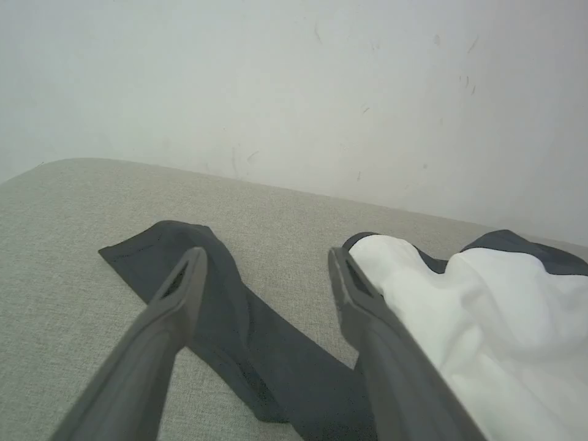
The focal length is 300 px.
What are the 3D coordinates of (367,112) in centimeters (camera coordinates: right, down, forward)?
(13.0, -19.3, 54.3)

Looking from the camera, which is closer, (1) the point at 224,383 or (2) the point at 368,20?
(1) the point at 224,383

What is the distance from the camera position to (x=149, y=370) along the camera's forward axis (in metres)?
0.06

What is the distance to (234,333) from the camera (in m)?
0.21

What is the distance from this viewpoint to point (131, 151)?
1.929ft

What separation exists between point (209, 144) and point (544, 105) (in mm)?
611

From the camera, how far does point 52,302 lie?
0.22m

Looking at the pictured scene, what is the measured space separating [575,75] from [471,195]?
25.9 centimetres

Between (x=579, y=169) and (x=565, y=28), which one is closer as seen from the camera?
(x=565, y=28)

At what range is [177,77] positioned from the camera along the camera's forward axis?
512mm

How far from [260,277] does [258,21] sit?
1.363 feet

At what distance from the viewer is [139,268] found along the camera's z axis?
0.838 ft

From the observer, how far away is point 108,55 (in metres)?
0.49

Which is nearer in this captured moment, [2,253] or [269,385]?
[269,385]

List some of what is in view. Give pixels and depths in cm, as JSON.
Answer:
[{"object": "pale wall", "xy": [280, 91], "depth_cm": 52.5}, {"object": "sleeve", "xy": [231, 318], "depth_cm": 22.1}]

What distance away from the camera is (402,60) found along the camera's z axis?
19.59 inches

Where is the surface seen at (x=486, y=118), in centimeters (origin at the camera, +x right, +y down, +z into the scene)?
(34.2, -18.2, 54.6)

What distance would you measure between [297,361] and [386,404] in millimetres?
145
